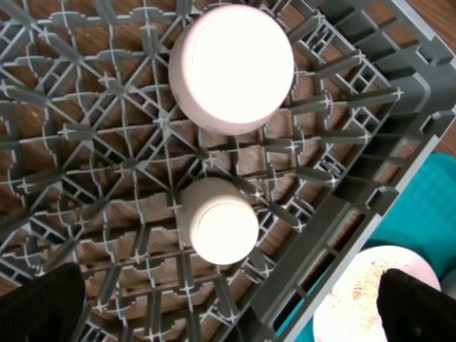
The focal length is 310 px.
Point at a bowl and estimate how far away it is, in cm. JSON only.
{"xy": [232, 65], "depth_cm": 25.4}
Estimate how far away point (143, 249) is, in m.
0.33
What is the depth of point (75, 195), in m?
0.32
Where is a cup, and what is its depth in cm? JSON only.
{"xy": [219, 223], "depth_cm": 24.2}
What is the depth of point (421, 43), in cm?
29.4
